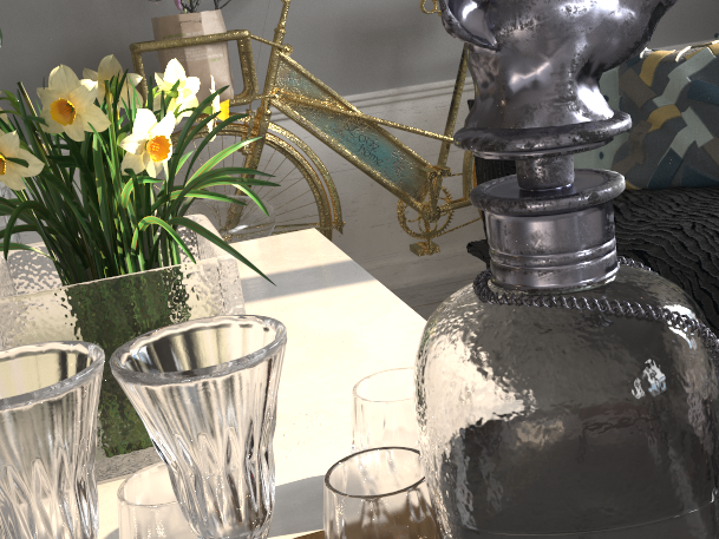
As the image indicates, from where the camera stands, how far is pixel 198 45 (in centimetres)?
265

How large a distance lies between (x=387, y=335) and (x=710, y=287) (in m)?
0.74

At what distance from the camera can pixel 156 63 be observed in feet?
9.46

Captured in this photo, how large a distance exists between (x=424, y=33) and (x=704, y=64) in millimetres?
1135

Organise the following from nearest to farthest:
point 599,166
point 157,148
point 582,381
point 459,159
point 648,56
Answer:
point 582,381 < point 157,148 < point 648,56 < point 599,166 < point 459,159

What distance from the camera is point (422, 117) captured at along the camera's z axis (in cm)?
310

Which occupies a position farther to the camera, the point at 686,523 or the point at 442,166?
the point at 442,166

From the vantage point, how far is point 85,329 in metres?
0.86

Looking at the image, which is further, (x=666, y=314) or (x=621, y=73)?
(x=621, y=73)

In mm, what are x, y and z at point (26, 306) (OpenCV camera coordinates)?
(-264, 29, 848)

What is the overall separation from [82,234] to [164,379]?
0.50 meters

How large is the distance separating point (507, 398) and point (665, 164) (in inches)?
70.2

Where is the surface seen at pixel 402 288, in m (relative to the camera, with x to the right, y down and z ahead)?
(0.13, 0.06, 3.17)

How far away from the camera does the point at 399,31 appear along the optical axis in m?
3.03

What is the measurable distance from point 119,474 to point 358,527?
0.34 m

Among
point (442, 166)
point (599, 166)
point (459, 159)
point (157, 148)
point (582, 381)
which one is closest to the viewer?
point (582, 381)

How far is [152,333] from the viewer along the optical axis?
20.5 inches

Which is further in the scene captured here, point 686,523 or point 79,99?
point 79,99

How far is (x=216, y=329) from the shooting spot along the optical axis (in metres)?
0.53

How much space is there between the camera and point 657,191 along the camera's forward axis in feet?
6.93

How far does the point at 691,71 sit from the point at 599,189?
1.77 meters

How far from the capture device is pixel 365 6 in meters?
2.99

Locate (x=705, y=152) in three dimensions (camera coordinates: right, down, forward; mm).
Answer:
(689, -233, 2042)
